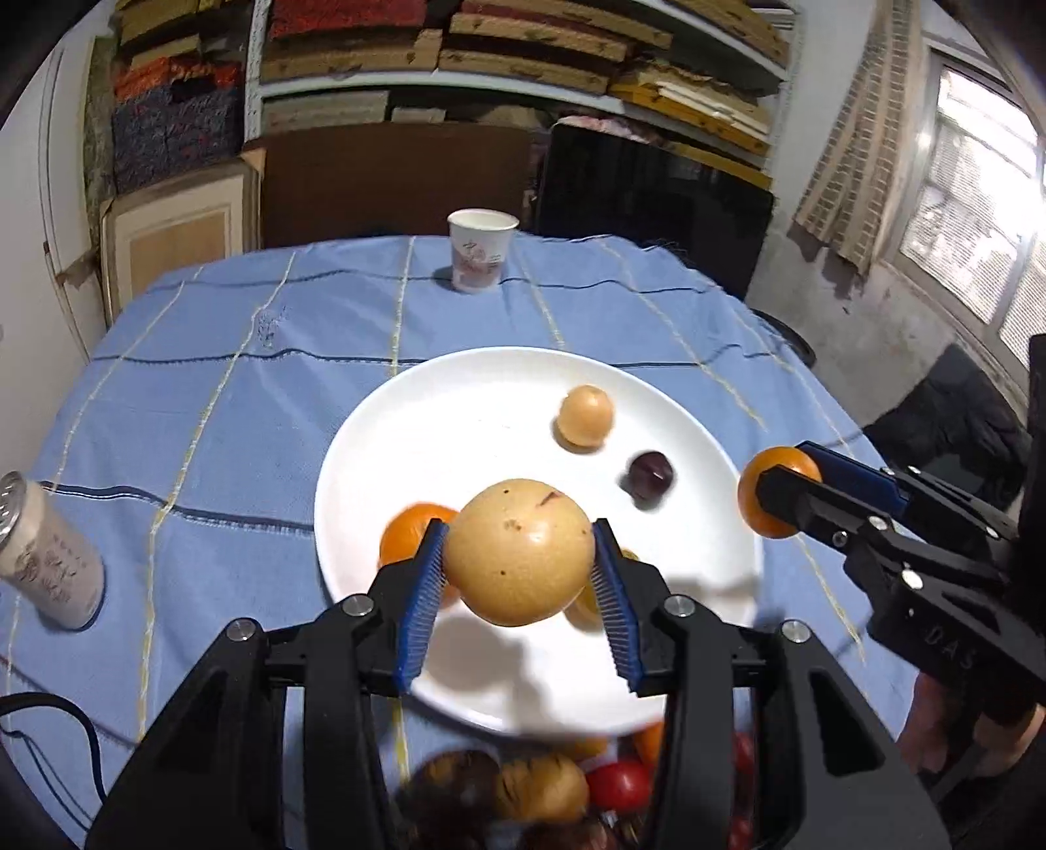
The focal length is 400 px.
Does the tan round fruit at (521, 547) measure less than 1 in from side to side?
No.

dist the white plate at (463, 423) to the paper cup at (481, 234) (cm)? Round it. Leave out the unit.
22

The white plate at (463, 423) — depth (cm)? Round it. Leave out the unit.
27

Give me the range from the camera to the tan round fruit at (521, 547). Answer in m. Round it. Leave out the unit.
0.09

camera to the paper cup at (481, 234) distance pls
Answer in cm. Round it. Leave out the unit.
37

